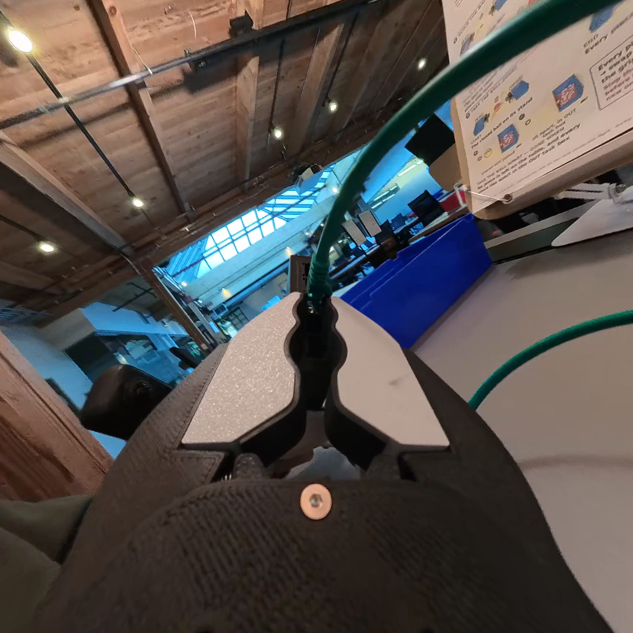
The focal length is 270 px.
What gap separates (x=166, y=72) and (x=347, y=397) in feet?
12.967

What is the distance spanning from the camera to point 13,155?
2.276 metres

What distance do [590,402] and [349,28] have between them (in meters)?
5.387

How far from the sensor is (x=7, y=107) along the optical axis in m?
2.166

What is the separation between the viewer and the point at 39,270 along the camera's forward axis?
402.5cm

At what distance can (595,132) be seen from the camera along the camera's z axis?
0.264 meters

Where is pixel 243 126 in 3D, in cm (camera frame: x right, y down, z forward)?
(-106.7, -278.5, 389.8)

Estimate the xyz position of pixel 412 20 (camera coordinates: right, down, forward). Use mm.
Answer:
(1520, -4690, 4214)

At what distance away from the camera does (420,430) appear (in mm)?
67

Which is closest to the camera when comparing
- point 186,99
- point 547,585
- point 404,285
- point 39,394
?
point 547,585

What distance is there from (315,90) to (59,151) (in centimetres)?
341.7

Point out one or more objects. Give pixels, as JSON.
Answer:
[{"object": "green ethernet cord", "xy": [346, 195]}]

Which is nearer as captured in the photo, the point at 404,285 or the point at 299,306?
the point at 299,306

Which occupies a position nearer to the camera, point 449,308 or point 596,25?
point 596,25

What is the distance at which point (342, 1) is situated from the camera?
2808 mm

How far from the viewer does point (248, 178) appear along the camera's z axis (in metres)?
4.948

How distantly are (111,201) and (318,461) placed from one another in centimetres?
487.2

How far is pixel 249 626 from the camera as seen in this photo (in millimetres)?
37
